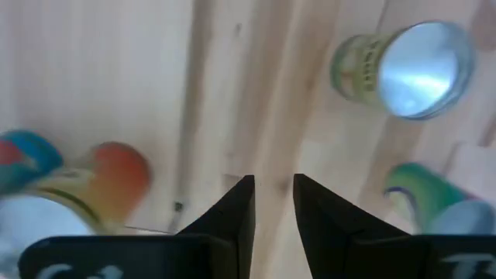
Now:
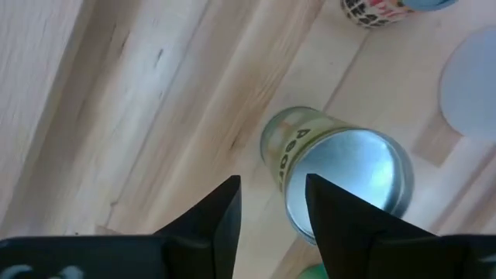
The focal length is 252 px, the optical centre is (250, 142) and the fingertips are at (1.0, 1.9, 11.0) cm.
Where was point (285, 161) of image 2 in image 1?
[368, 67]
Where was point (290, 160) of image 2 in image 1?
[373, 64]
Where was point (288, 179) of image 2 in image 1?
[378, 77]
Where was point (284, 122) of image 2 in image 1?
[351, 48]
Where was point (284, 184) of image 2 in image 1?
[375, 83]
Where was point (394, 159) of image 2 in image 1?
[455, 40]
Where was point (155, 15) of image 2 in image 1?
out of view
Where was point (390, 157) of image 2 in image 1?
[452, 39]
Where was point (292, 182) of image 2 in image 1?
[384, 77]
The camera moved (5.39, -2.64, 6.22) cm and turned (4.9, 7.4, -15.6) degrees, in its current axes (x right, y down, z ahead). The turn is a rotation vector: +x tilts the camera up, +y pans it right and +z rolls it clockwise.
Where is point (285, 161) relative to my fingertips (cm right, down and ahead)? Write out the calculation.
Match in image 1: (368, 67)
Lens distortion: small
Corrected for the turn = (368, 67) rotated by (-4.9, -7.4, 15.6) degrees = (341, 121)
Shift in x = 341 - 285 = 56 px
Pixels from centre = 341 - 250 = 91 px
Depth = (focal length · move right - pixels from centre · move ahead) / shift = (252 · 5.39 - 91 · 6.22) / 56 = (1358.28 - 566.02) / 56 = 792.26 / 56 = 14.1 cm
Right of the camera = (x - centre x) · depth / focal length = (285 - 250) · 14.1 / 252 = 2.0 cm
Down from the camera = (y - centre y) · depth / focal length = (161 - 142) · 14.1 / 252 = 1.1 cm
From the fingertips = (right, down, depth) - fingertips = (2.0, 1.1, 14.1) - (1.0, 1.9, 11.0) = (1.0, -0.8, 3.1) cm
Would the fingertips close on that exact spot? no
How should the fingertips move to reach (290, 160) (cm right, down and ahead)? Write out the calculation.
Match in image 1: (373, 64)
Lens distortion: small
Corrected for the turn = (373, 64) rotated by (-4.9, -7.4, 15.6) degrees = (346, 119)
Shift in x = 346 - 290 = 56 px
Pixels from centre = 346 - 250 = 96 px
Depth = (focal length · move right - pixels from centre · move ahead) / shift = (252 · 5.39 - 96 · 6.22) / 56 = (1358.28 - 597.12) / 56 = 761.16 / 56 = 13.6 cm
Right of the camera = (x - centre x) · depth / focal length = (290 - 250) · 13.6 / 252 = 2.2 cm
Down from the camera = (y - centre y) · depth / focal length = (160 - 142) · 13.6 / 252 = 1.0 cm
From the fingertips = (right, down, depth) - fingertips = (2.2, 1.0, 13.6) - (1.0, 1.9, 11.0) = (1.2, -0.9, 2.6) cm
Would the fingertips close on that exact spot? no
